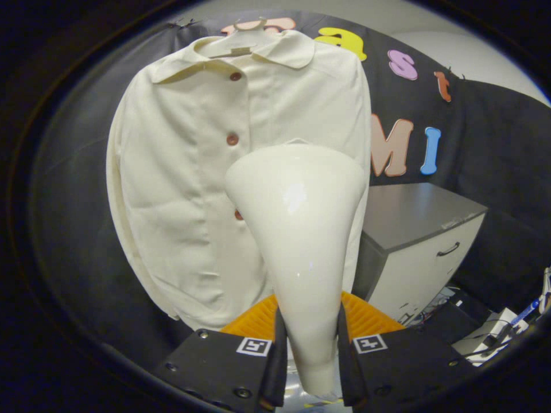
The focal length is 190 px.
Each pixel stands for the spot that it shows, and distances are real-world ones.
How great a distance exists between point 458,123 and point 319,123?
1191 mm

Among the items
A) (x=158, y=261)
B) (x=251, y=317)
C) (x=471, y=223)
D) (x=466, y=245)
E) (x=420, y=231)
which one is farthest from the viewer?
(x=466, y=245)

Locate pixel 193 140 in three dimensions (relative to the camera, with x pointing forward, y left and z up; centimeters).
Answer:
(20.1, 10.4, 9.2)

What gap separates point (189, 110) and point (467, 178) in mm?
1467

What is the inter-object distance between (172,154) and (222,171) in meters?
0.08

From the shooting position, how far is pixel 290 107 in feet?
0.66

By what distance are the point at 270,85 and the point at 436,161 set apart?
1.01 metres

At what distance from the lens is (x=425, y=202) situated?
41.0 cm

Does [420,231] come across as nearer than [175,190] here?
No

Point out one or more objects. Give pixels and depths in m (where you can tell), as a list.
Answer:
- grey cabinet (423, 241): 0.265 m
- buttons (233, 139): 0.207 m
- garment steamer (300, 229)
- hanger (236, 43)
- shirt (200, 189): 0.222 m

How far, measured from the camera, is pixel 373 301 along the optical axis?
0.33 metres

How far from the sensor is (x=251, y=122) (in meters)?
0.20

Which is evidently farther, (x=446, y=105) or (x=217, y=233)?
(x=446, y=105)

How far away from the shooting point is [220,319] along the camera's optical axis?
28.0 cm

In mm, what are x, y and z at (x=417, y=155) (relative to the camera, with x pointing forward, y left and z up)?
(668, -649, 294)

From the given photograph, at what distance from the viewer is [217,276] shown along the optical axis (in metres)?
0.26

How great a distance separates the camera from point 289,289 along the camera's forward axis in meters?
0.10

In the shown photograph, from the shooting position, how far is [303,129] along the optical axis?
0.703 feet
